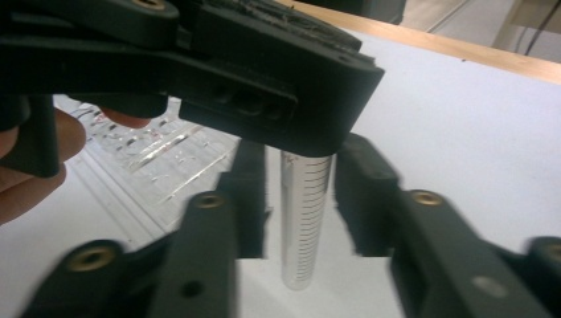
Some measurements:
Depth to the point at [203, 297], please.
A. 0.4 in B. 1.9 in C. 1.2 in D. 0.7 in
B. 1.9 in
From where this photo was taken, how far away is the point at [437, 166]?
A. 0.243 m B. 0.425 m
A. 0.243 m
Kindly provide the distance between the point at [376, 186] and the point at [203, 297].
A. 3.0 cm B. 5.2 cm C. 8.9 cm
B. 5.2 cm
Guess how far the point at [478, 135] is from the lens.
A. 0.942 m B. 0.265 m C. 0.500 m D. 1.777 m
B. 0.265 m
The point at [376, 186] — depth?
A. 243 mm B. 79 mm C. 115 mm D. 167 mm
B. 79 mm
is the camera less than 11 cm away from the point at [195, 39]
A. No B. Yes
B. Yes
